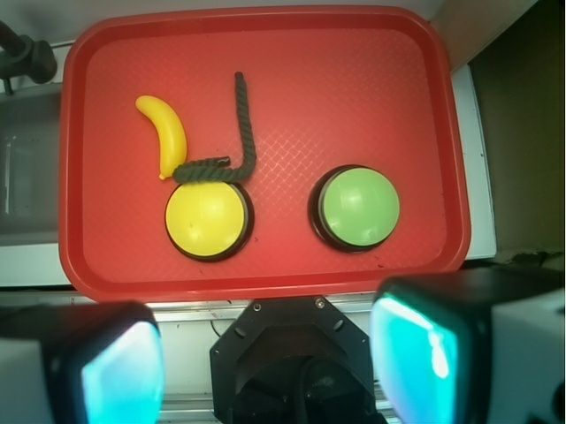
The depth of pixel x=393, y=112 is 30.4 centimeters.
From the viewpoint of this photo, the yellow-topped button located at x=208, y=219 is 26.2 centimeters away.
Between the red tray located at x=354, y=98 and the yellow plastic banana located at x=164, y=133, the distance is 19.8 centimeters.
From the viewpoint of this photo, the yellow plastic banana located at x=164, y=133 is 28.4 centimeters away.
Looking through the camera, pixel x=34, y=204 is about 30.0 centimeters away.
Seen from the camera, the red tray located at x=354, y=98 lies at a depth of 30.4 centimeters.
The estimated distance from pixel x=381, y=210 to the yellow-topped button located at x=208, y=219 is 15.6 centimeters.
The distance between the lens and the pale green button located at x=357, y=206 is 26.1 centimeters.
